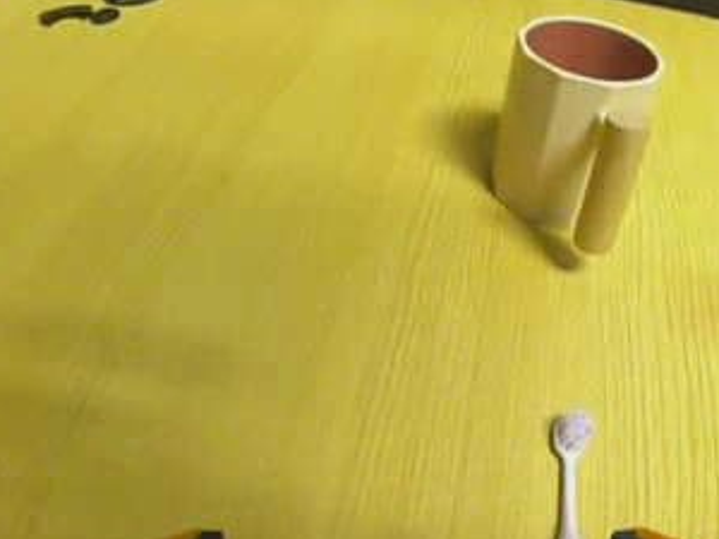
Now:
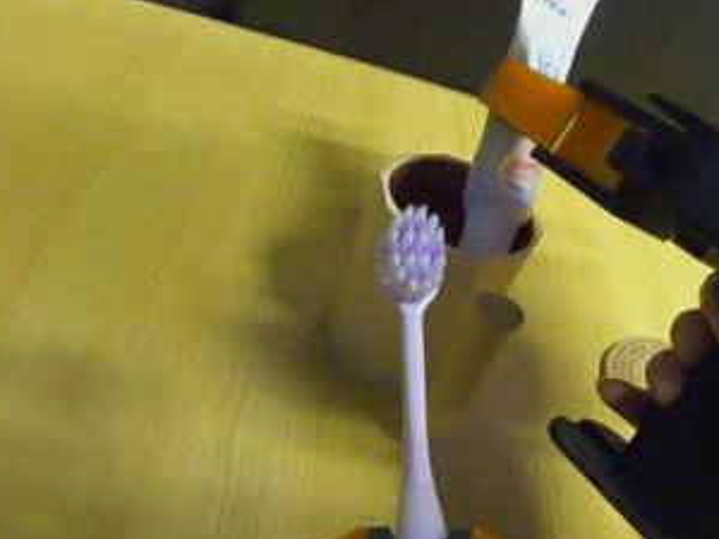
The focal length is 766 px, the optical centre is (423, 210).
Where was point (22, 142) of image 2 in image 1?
[222, 68]
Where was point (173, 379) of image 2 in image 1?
[363, 228]
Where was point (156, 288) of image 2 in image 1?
[347, 163]
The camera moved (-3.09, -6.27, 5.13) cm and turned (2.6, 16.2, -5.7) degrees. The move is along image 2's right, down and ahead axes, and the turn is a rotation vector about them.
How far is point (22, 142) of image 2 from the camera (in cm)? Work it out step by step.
Same point in image 1: (222, 68)
Lens distortion: too large to triangulate
Depth by eye ≈ 39.2 cm
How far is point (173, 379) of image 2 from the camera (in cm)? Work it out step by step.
Same point in image 1: (363, 228)
Lens distortion: too large to triangulate
Depth by eye ≈ 30.6 cm
